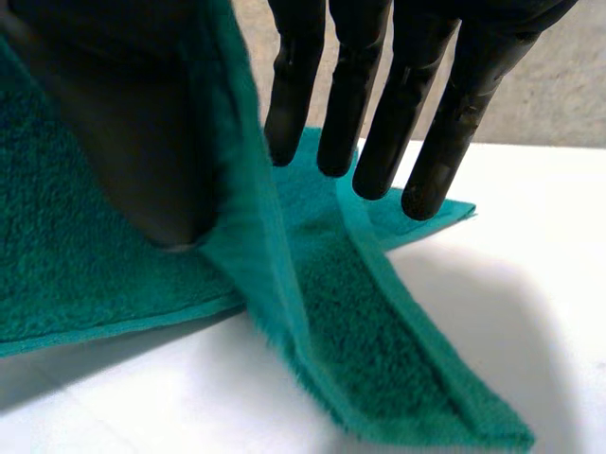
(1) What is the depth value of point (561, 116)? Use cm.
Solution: 46.3 cm
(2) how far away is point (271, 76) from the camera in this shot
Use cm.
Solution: 66.8 cm
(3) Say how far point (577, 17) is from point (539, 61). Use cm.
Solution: 5.3 cm
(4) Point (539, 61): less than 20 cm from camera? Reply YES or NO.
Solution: NO
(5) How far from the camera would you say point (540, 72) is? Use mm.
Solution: 461 mm
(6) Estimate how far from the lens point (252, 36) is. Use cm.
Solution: 66.3 cm
